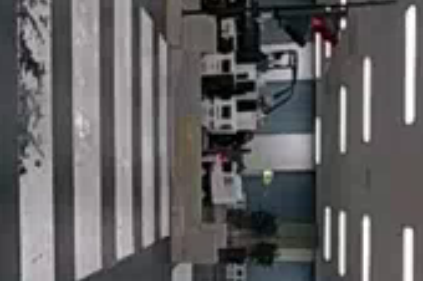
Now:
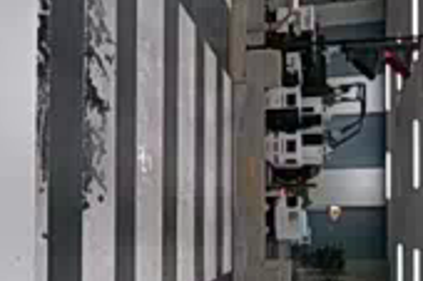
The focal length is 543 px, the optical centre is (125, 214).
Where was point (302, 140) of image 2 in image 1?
[236, 106]
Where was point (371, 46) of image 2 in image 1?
[302, 13]
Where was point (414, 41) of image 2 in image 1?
[342, 9]
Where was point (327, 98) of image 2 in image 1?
[260, 64]
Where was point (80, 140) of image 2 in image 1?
[16, 104]
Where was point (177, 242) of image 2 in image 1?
[116, 207]
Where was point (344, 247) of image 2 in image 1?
[277, 211]
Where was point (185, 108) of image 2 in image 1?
[121, 72]
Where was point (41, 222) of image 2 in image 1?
out of view
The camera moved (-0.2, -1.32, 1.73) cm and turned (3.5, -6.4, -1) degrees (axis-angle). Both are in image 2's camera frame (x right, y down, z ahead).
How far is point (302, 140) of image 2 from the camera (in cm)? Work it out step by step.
In image 1: (236, 106)
Lens distortion: small
Corrected for the turn = (236, 106) rotated by (-3.5, 6.4, 1) degrees = (301, 140)
Shift in x = 301 − 302 = -1 px, too small to triangulate
Estimated depth ≈ 917.0 cm
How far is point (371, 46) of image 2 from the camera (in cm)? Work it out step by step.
In image 1: (302, 13)
Lens distortion: small
Corrected for the turn = (302, 13) rotated by (-3.5, 6.4, 1) degrees = (371, 46)
Shift in x = 371 − 371 = 0 px, too small to triangulate
Estimated depth ≈ 587.8 cm
